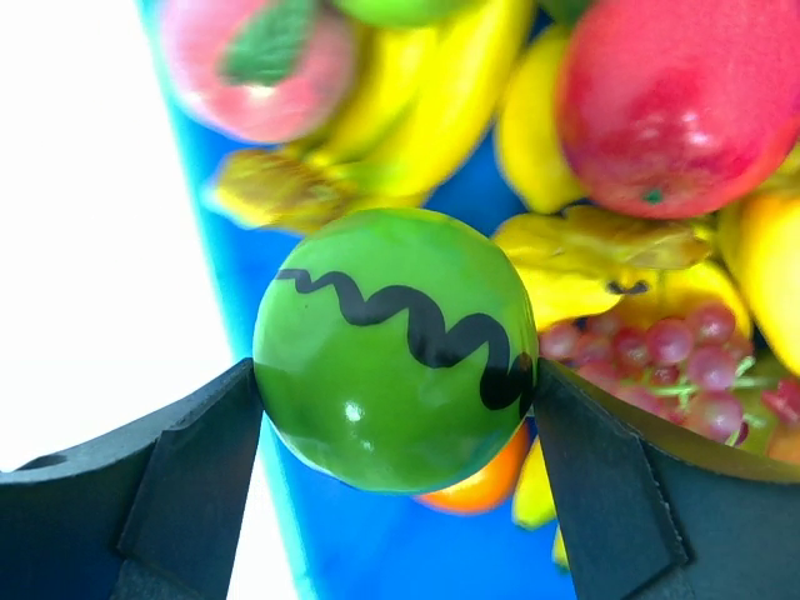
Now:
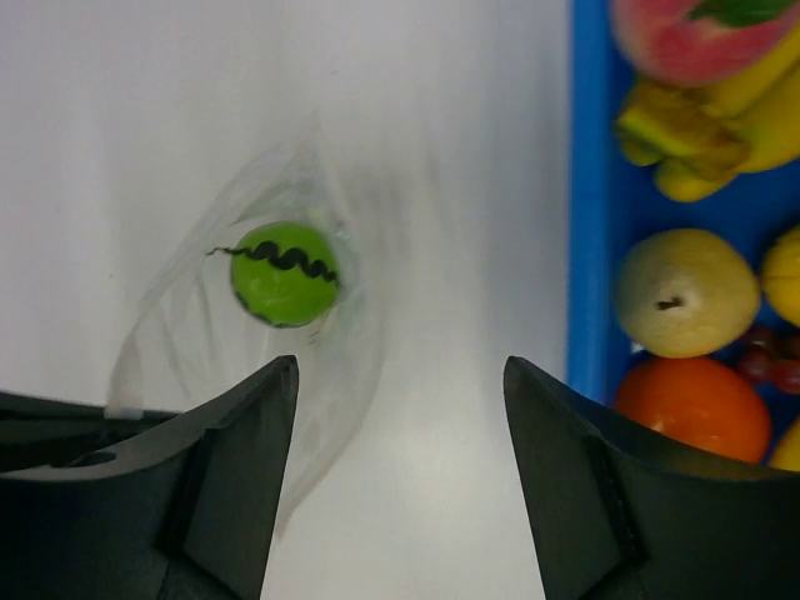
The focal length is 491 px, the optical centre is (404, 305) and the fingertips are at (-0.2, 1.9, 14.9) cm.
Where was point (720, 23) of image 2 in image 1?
[252, 86]
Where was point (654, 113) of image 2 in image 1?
[233, 183]
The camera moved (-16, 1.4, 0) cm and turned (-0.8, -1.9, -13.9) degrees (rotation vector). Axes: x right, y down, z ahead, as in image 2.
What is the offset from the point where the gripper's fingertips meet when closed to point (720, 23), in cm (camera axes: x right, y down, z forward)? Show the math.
Match in image 1: (252, 86)
Lens distortion: small
Corrected for the turn = (252, 86) rotated by (0.8, 1.9, 13.9) degrees = (326, 51)
Shift in x = 326 − 720 = -394 px
Pixels from centre = 326 − 404 = -78 px
Depth = (focal length × move right − pixels from centre × move ahead) / shift = (491 × (-16) − (-78) × 0) / (-394) = (-7856 − 0) / (-394) = -7856 / (-394) = 19.9 cm
Right of the camera ≈ 13.0 cm
Down from the camera ≈ -11.6 cm
From the fingertips = (right, down, depth) − fingertips = (13.0, -11.6, 19.9) − (-0.2, 1.9, 14.9) = (13.2, -13.5, 5.0) cm
Is that point where the fingertips would close? no
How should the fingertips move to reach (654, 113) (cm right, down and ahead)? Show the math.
Match in image 1: (233, 183)
Lens distortion: small
Corrected for the turn = (233, 183) rotated by (0.8, 1.9, 13.9) degrees = (285, 142)
Shift in x = 285 − 654 = -369 px
Pixels from centre = 285 − 404 = -119 px
Depth = (focal length × move right − pixels from centre × move ahead) / shift = (491 × (-16) − (-119) × 0) / (-369) = (-7856 − 0) / (-369) = -7856 / (-369) = 21.3 cm
Right of the camera ≈ 11.0 cm
Down from the camera ≈ -8.5 cm
From the fingertips = (right, down, depth) − fingertips = (11.0, -8.5, 21.3) − (-0.2, 1.9, 14.9) = (11.2, -10.4, 6.4) cm
Is that point where the fingertips would close? no
